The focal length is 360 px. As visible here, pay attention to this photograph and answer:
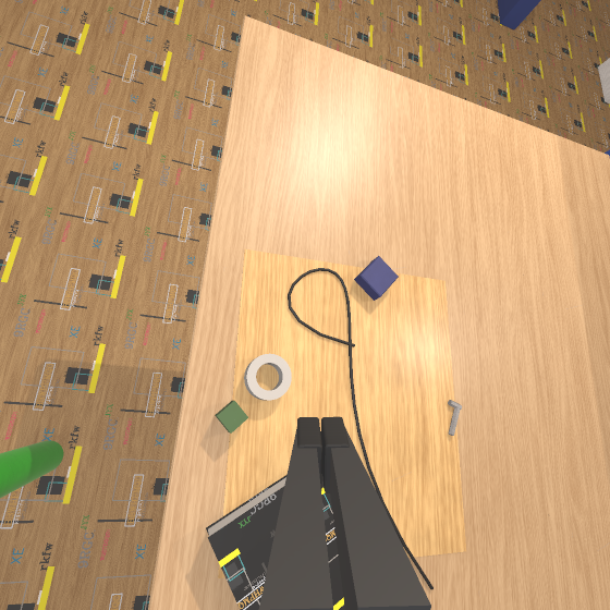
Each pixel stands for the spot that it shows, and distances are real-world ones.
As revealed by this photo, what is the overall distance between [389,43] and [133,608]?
8.807 feet

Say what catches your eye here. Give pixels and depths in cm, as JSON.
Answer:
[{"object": "hex key", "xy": [454, 416], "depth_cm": 50.6}, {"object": "block", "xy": [231, 416], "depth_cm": 39.6}]

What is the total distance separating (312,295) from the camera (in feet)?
1.605

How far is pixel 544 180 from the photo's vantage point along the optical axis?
2.328 ft

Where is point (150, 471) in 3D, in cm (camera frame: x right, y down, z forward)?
(-48.6, 52.4, 114.7)

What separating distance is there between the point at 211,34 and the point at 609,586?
215.0cm

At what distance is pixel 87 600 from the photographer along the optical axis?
3.351 feet

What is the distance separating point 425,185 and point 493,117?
0.258 metres

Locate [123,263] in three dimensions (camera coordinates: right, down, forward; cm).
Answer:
(-63.6, -14.7, 127.6)

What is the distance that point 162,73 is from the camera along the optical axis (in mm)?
1510

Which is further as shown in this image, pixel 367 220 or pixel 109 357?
pixel 109 357

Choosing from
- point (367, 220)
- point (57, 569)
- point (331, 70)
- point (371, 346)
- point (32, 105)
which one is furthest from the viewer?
point (32, 105)

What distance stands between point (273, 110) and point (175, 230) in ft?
3.043

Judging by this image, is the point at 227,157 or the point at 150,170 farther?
the point at 150,170

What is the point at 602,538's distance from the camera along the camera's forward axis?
21.37 inches

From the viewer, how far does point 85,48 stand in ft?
4.689

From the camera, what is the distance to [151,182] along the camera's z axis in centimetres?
138.0

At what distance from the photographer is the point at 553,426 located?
1.857ft
